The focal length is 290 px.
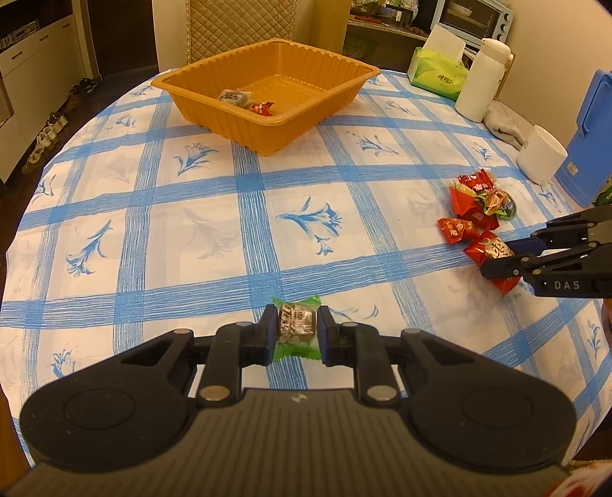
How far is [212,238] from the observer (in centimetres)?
23.9

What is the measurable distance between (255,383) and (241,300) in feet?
0.21

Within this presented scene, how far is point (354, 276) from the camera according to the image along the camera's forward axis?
0.23 m

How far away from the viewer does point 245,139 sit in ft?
0.97

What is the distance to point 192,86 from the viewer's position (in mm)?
340

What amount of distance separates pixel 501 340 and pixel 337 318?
6.43 inches

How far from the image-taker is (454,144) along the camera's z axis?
1.281ft

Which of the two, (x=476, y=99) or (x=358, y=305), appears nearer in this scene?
(x=358, y=305)

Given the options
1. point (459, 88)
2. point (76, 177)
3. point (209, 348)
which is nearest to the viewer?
point (209, 348)

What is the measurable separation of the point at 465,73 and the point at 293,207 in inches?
20.88

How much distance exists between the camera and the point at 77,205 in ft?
0.80

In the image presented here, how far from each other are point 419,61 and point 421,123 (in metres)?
0.21

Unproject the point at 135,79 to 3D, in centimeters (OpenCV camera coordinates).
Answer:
(-154.7, -154.1, 205.0)

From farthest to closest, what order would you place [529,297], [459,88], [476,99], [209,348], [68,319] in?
[459,88], [476,99], [529,297], [68,319], [209,348]

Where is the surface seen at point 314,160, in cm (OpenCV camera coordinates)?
(1.7, -9.2, 31.4)

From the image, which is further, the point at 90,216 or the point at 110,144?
the point at 110,144

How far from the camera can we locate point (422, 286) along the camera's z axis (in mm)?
232

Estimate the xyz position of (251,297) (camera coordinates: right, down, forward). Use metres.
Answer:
(-0.036, 0.042, 0.212)

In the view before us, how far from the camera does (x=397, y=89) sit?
0.49 m

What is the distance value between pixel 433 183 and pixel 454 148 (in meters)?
0.13

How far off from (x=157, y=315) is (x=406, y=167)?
31.5 cm

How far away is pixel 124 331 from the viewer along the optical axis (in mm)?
181

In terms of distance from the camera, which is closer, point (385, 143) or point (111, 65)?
point (385, 143)
